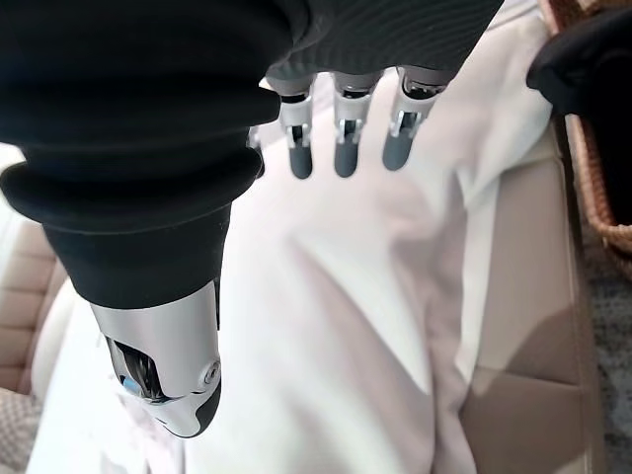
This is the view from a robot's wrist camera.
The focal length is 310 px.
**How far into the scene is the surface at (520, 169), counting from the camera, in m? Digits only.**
0.335

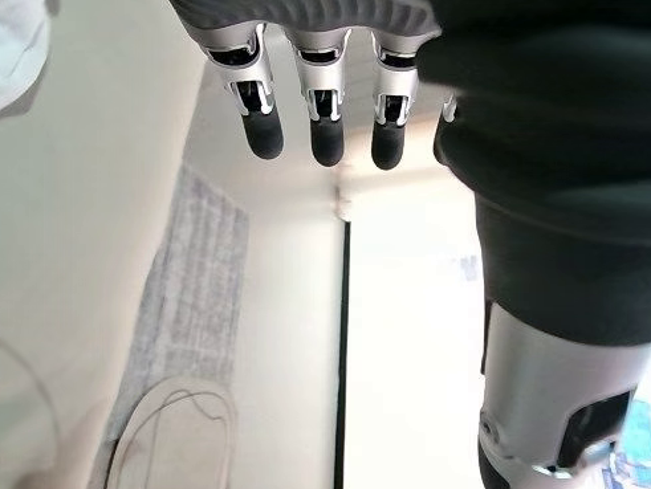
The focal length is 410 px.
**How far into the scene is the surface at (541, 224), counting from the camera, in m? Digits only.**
0.061

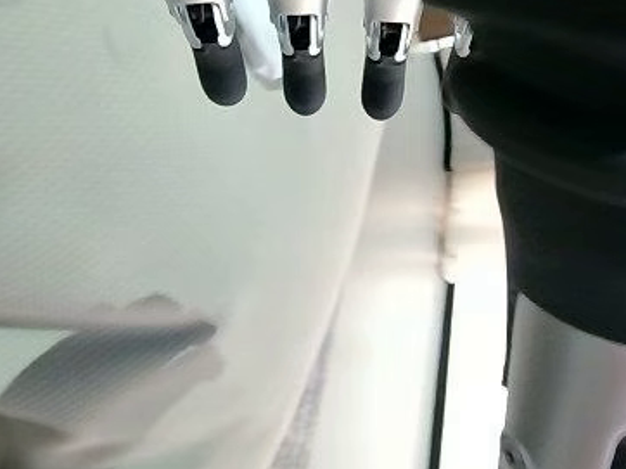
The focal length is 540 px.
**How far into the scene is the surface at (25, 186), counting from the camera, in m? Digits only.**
0.209

